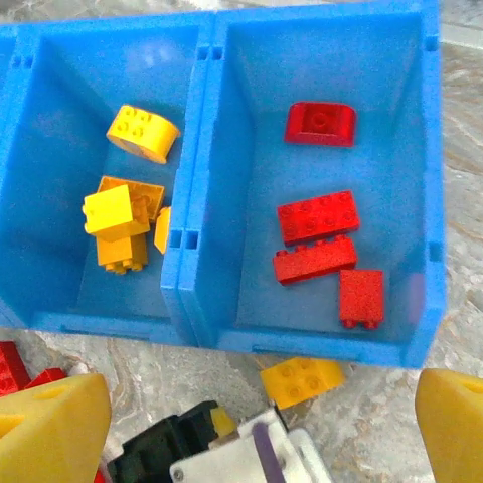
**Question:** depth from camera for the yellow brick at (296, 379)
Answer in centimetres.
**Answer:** 30.0

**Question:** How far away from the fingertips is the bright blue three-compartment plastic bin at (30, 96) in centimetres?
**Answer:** 30.9

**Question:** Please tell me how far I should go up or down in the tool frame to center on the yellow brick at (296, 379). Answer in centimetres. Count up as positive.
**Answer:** -15.1

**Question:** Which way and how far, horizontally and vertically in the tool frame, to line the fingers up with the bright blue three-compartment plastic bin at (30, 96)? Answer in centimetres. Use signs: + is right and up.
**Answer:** -17.6, 4.6

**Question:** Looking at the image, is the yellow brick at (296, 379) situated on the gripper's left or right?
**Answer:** right

